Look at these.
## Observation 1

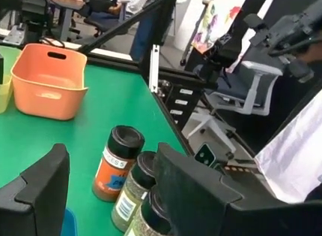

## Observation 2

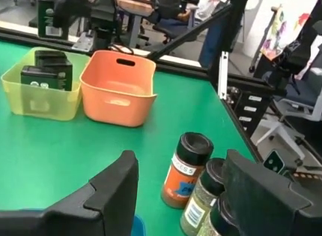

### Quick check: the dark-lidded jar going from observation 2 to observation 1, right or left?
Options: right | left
left

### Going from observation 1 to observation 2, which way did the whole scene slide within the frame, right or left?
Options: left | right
right

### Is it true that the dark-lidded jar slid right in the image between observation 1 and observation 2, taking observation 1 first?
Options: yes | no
yes

